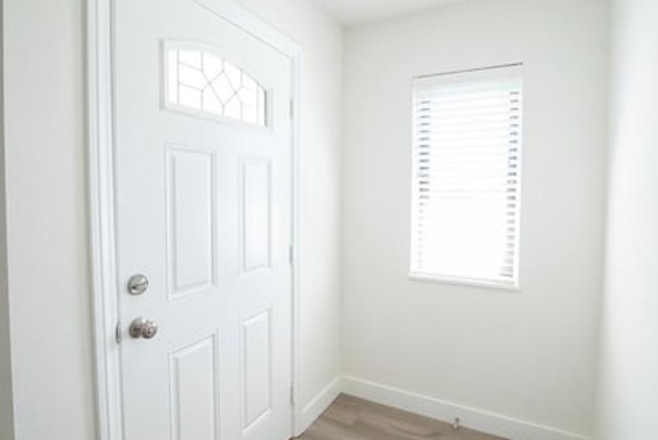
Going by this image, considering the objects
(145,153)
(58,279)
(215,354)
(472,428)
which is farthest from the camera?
(472,428)

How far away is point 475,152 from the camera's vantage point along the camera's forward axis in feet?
6.61

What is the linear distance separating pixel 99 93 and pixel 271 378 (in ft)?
4.94

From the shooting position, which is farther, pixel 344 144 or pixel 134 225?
pixel 344 144

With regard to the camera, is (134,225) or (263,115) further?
(263,115)

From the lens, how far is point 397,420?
7.22 ft

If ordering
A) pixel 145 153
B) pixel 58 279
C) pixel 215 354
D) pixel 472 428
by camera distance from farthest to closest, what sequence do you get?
pixel 472 428 → pixel 215 354 → pixel 145 153 → pixel 58 279

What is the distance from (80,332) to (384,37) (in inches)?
86.2

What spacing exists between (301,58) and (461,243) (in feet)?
4.74

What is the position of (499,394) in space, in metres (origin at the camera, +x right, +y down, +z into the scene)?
(1.01, 1.02, 2.02)

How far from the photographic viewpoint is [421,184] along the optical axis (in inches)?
86.7

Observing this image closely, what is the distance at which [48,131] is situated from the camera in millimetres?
964

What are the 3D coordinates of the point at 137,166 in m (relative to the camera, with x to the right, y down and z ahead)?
(-0.62, -0.18, 1.17)

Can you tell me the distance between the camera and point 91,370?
111 centimetres

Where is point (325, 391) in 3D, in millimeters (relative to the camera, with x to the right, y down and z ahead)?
(-10, 1123, 2335)

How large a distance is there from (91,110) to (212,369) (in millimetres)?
1088

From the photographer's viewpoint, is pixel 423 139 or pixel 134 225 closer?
pixel 134 225

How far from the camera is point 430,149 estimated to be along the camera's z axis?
2139 millimetres

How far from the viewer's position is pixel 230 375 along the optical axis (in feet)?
5.28

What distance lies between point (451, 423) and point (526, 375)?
556mm

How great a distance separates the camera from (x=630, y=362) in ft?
4.23

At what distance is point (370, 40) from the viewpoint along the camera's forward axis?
225 centimetres

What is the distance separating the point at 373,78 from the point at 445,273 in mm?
1346
